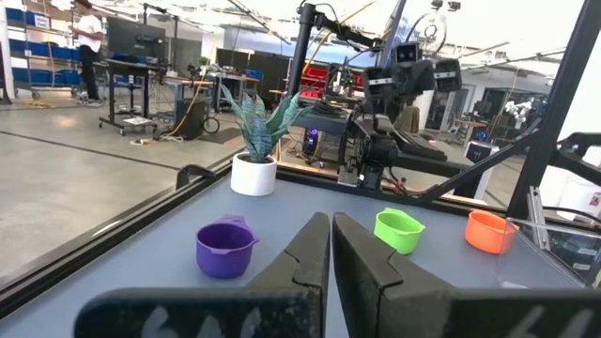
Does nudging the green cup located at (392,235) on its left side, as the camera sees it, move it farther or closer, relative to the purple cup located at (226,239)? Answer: farther
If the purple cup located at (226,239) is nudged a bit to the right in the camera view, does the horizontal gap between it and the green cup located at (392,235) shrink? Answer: yes
